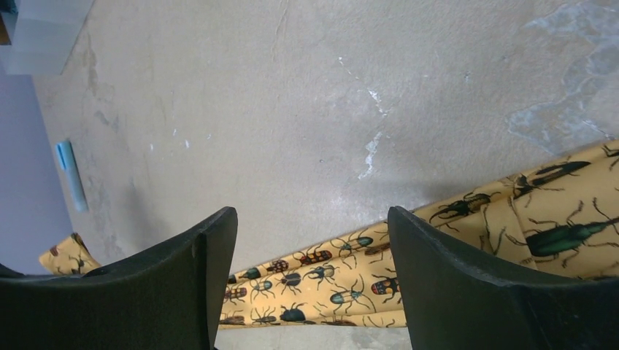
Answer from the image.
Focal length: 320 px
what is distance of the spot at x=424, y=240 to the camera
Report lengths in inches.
The camera sees the spot at x=424, y=240 at a depth of 4.0 inches.
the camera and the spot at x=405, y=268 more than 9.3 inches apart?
no
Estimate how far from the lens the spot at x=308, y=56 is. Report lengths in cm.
The spot at x=308, y=56 sits 18.5 centimetres from the camera.
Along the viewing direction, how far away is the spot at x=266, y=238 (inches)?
Along the camera's viewing axis, the spot at x=266, y=238 is 9.8 inches out.
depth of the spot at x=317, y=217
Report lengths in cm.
The spot at x=317, y=217 is at a depth of 21.0 centimetres.
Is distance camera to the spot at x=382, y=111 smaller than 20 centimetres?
yes
